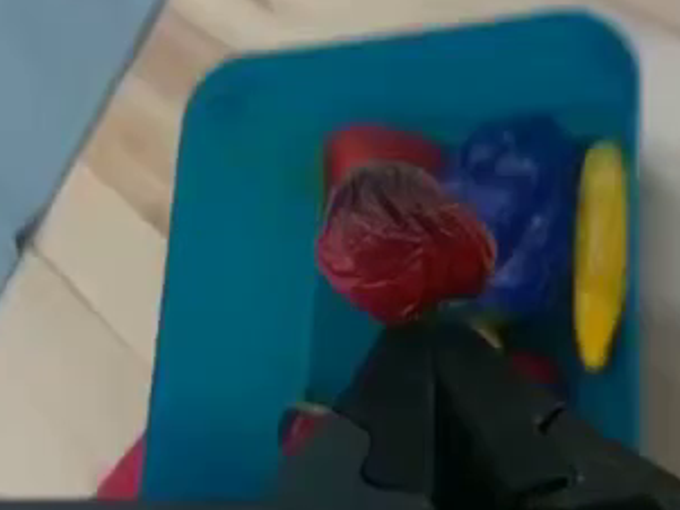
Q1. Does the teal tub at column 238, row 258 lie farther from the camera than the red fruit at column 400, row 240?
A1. yep

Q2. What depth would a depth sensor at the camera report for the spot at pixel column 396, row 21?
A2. The scene depth at the spot at pixel column 396, row 21 is 0.266 m.

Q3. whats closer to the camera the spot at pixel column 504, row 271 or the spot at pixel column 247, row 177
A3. The nearer to the camera, of the spot at pixel column 504, row 271 and the spot at pixel column 247, row 177, is the spot at pixel column 504, row 271.

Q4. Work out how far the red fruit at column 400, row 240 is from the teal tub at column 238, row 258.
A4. In the real scene, the red fruit at column 400, row 240 and the teal tub at column 238, row 258 are separated by 0.143 m, point to point.

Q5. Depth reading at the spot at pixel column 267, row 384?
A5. Along the camera's viewing axis, the spot at pixel column 267, row 384 is 0.245 m out.

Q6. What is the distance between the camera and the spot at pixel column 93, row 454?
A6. Seen from the camera, the spot at pixel column 93, row 454 lies at a depth of 0.305 m.

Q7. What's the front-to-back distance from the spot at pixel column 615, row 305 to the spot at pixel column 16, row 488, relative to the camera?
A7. The difference in camera distance, the spot at pixel column 16, row 488 minus the spot at pixel column 615, row 305, is 0.126 m.

